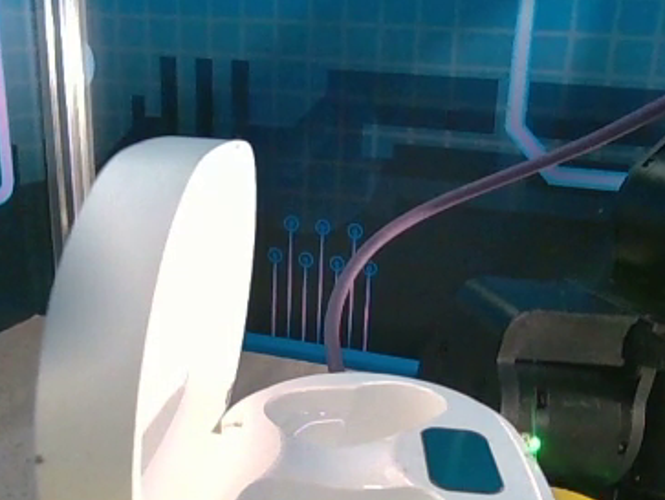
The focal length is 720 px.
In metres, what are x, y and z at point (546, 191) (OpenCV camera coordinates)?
(0.209, -0.057, 0.690)

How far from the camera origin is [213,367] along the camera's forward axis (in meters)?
0.088

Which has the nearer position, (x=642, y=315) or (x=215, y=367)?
(x=215, y=367)

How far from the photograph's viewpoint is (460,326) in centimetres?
23.8

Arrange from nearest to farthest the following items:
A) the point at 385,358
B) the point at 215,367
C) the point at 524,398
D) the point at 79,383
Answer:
1. the point at 79,383
2. the point at 215,367
3. the point at 524,398
4. the point at 385,358

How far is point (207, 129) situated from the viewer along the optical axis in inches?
31.49

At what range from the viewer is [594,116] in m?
0.660

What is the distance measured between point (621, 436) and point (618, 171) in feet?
1.602

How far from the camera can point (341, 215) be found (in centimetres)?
77.0

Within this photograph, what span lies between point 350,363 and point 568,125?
0.331 m

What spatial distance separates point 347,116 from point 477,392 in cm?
55.0

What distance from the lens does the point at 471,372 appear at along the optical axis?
22.9 centimetres

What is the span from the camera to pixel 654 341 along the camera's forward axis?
22.4 cm

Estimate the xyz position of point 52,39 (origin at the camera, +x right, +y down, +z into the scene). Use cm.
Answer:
(-30.7, -23.0, 80.2)

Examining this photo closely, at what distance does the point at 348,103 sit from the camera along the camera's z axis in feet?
2.424

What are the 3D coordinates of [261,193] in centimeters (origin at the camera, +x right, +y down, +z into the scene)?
(-7.8, -6.2, 79.7)

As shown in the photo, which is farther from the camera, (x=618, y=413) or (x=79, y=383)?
(x=618, y=413)

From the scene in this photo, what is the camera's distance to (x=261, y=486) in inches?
2.75

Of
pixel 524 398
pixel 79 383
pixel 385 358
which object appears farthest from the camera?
pixel 385 358

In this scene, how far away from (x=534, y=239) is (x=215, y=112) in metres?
0.368

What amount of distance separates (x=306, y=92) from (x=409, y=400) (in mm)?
682

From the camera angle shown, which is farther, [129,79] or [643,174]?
[129,79]

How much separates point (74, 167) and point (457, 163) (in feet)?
1.450
